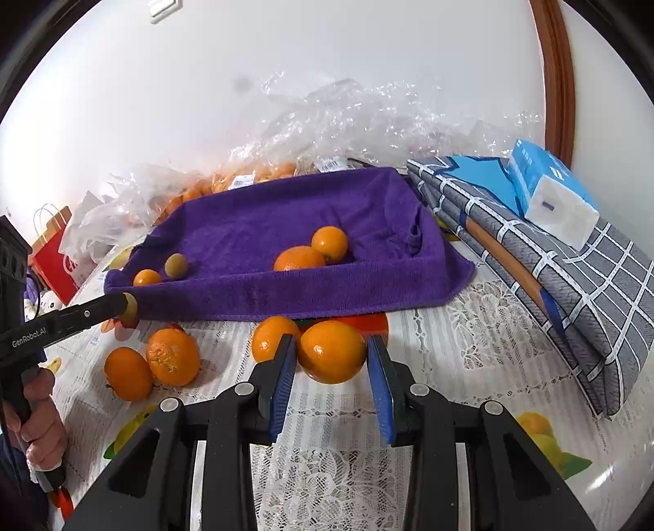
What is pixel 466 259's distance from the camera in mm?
197

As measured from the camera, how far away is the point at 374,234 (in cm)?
23.8

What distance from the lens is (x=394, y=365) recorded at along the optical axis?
0.09 m

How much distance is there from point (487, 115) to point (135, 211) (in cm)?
65.6

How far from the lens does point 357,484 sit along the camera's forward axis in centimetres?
9.4

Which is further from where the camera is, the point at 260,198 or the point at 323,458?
the point at 260,198

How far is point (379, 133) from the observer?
1.203 feet

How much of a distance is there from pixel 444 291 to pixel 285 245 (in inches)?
6.37

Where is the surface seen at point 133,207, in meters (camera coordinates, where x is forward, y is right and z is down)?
(0.294, -0.312, -0.112)

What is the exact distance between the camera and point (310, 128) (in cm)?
38.4

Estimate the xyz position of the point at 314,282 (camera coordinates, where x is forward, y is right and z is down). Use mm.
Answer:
(168, -11, 3)

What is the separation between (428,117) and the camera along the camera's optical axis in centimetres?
34.5

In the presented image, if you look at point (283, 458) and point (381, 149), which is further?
point (381, 149)

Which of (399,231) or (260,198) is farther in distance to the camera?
(260,198)

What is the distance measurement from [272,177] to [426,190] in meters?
0.24

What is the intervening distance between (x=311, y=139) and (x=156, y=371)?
40.0 centimetres

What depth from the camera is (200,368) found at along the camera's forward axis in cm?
16.0

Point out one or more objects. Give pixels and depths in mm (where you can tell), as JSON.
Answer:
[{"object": "table", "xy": [462, 335], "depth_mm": 150}, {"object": "plain white wall", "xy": [311, 61]}, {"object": "tissue pack", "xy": [552, 194]}]
